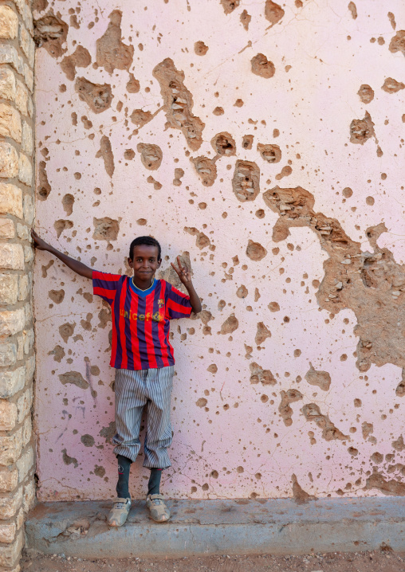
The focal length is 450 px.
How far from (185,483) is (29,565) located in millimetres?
842

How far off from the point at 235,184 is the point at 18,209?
3.64 ft

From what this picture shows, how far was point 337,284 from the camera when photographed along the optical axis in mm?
2453

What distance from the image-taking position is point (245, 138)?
2406mm

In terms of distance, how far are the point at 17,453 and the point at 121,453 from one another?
0.49 m

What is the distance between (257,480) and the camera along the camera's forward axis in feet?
8.06

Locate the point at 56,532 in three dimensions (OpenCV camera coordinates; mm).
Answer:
(-734, 1238, 2238)

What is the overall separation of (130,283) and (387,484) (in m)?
1.82

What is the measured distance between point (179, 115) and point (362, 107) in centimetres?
100

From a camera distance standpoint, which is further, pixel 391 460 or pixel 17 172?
pixel 391 460

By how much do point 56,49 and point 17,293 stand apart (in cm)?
131

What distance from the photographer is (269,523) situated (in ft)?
7.54

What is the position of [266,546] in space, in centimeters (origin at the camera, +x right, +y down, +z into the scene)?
(33, 134, 230)

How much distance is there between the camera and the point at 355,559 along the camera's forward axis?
7.50 feet

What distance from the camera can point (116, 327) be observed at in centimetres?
229

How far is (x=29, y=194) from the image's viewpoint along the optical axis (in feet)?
7.60

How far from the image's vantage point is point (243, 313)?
244cm

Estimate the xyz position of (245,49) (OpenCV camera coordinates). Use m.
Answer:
(0.23, -1.26, 2.38)

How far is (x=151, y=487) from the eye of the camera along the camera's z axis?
2.32 metres
